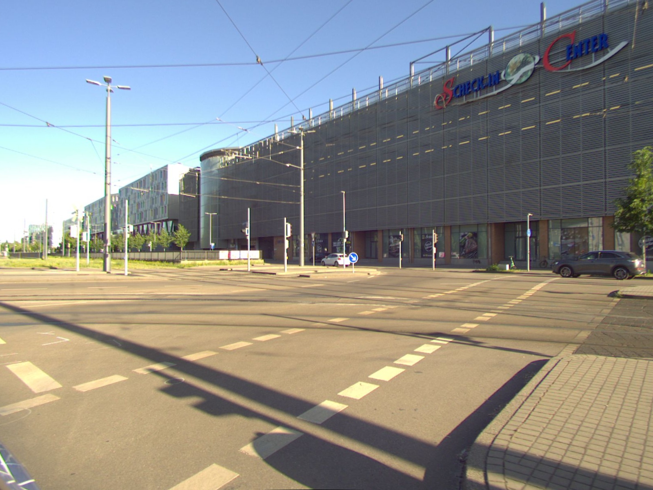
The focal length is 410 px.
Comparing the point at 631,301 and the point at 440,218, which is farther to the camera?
the point at 440,218

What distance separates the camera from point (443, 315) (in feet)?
30.4

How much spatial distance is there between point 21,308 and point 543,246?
41490 millimetres

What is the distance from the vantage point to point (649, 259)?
22140mm

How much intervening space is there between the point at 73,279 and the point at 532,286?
22.2 m

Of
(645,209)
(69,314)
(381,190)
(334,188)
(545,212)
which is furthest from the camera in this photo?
(334,188)

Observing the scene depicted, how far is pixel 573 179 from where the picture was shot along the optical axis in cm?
3766

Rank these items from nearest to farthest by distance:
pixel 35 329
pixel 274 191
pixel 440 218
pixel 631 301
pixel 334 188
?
pixel 35 329
pixel 631 301
pixel 440 218
pixel 334 188
pixel 274 191

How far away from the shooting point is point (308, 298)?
12.8 meters

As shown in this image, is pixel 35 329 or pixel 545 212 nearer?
pixel 35 329

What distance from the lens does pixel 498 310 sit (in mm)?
10178

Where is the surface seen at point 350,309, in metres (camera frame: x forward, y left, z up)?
(10.25, -0.60, -1.58)

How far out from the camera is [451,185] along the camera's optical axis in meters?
47.2

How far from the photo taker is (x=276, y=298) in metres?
12.6

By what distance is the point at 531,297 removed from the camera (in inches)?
516

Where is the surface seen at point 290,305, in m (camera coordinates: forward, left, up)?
(11.09, 0.98, -1.61)

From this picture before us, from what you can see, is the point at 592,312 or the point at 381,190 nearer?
the point at 592,312

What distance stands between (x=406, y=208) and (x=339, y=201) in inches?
532

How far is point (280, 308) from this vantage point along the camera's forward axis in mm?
10492

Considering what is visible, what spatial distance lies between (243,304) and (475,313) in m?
5.97

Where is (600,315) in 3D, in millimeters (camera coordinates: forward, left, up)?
(9401, -6207, -1565)

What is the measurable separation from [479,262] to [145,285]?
3711 cm

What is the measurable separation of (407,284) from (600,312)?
8955 millimetres
